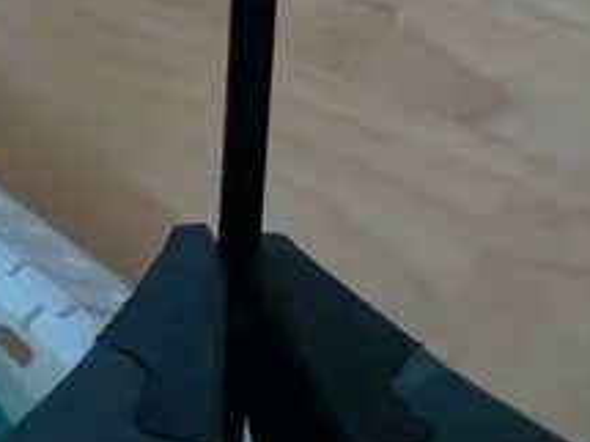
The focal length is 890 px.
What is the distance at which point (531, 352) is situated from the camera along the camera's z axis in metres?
0.16

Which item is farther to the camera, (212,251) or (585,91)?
(585,91)

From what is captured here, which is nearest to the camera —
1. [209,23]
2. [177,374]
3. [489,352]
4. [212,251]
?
[177,374]

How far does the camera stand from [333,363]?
0.07 m

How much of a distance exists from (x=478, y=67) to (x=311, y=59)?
3.9cm

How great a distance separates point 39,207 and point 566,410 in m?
0.14

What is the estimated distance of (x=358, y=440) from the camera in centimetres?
6.5

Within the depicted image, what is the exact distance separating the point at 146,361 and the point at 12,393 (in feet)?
0.50

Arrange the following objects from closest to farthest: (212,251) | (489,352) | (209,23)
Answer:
(212,251) < (489,352) < (209,23)

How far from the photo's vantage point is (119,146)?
8.77 inches

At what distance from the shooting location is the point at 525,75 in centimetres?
17.1

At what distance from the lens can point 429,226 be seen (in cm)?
17.2

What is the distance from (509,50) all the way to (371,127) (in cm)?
3.0

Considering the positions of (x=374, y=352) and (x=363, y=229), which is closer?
(x=374, y=352)

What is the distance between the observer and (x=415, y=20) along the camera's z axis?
18.6 centimetres

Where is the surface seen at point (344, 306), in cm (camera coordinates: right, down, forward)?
(0.4, 0.8, 8.7)

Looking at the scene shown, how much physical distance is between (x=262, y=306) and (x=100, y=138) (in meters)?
0.15

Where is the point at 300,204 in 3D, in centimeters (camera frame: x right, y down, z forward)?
(0.1, -0.4, 18.9)

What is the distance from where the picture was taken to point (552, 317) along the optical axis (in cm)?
15.6

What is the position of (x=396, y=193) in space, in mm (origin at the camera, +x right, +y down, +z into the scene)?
(19, -6, 178)

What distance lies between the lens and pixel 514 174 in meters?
0.17

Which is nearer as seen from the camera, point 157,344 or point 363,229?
point 157,344
